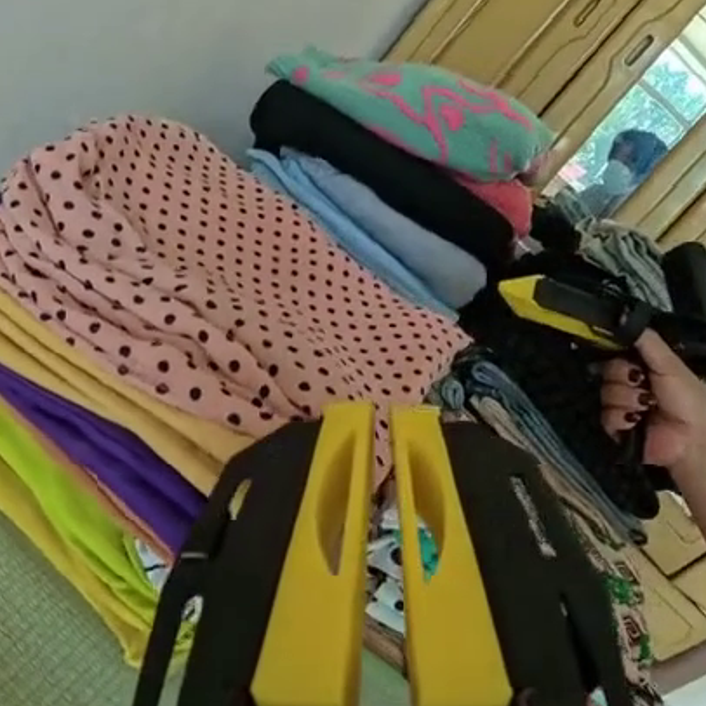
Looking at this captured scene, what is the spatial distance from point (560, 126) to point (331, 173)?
60.3 centimetres

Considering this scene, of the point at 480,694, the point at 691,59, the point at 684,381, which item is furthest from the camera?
the point at 691,59

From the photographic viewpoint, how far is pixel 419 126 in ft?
1.842

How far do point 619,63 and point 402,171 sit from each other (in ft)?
2.094

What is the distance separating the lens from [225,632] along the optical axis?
6.7cm

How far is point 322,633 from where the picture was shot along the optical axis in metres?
0.067

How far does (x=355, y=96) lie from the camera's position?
0.571 m

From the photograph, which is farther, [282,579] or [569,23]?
[569,23]

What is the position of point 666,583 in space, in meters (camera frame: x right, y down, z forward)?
(0.872, 0.614, 1.075)

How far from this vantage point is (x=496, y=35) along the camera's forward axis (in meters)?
0.913

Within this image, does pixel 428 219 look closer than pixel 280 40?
Yes

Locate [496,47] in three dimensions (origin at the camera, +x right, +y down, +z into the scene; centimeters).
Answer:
(29.2, -66.3, 92.2)

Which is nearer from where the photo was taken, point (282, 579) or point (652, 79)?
point (282, 579)

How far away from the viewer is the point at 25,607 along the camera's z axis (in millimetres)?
270

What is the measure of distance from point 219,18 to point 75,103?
0.258 metres

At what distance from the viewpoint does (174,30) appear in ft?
1.999

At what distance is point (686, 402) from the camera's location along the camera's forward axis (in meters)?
0.310

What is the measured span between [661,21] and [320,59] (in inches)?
28.29

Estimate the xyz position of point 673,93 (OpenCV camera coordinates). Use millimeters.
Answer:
(639, -561, 805)

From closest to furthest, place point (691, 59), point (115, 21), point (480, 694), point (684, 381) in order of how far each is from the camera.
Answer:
1. point (480, 694)
2. point (684, 381)
3. point (115, 21)
4. point (691, 59)

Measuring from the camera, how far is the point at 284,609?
7.1 cm

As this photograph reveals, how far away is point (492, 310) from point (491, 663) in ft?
1.938

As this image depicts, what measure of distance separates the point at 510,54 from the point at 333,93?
576 millimetres
